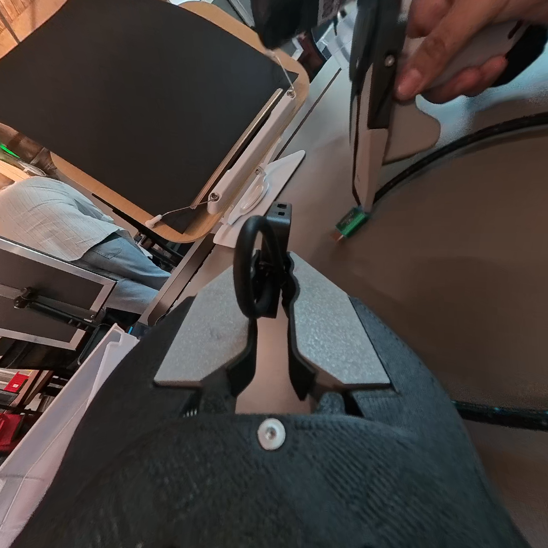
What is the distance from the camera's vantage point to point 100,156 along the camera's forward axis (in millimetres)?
297

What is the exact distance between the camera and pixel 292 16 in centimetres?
17.1

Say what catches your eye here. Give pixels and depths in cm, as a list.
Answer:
- black switch [278,221]: 11.6 cm
- looped black lead [246,273]: 7.8 cm
- white stand [261,183]: 47.9 cm
- seated person [59,213]: 114.0 cm
- white bin [59,415]: 24.8 cm

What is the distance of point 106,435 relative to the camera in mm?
53

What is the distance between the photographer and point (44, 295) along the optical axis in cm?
59.8

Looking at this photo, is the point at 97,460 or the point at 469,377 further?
the point at 469,377

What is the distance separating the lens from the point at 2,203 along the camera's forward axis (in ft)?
3.695

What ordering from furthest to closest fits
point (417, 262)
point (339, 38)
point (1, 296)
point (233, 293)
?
point (1, 296)
point (339, 38)
point (417, 262)
point (233, 293)

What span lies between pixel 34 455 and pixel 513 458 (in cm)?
41.0

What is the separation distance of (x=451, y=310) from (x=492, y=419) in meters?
0.053

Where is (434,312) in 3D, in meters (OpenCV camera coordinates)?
(0.095, 0.023, 0.136)

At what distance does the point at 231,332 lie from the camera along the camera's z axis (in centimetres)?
7.9

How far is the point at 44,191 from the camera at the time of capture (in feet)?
3.768

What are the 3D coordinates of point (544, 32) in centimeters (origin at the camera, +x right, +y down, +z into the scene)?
(18.3, -16.3, 15.6)

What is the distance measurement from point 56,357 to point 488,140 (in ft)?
7.474

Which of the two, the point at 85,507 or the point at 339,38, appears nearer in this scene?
the point at 85,507

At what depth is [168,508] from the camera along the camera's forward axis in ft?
0.132

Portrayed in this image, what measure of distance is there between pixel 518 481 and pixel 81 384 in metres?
0.341
